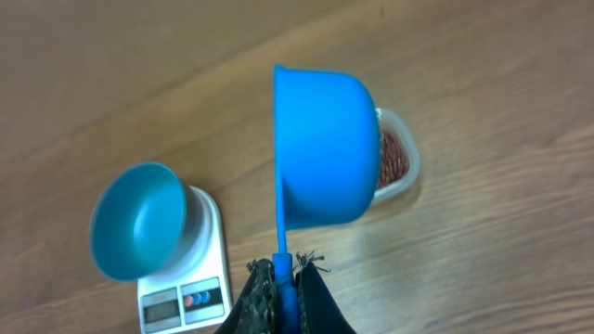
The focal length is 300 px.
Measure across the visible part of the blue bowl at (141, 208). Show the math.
True span ≈ 16.8 cm
Edges: (114, 279), (162, 165)
Span in pixels = √((162 − 114)² + (279 − 165)²) = 124 px
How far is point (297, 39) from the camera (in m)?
0.576
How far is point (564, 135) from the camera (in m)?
0.375
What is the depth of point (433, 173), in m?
0.412
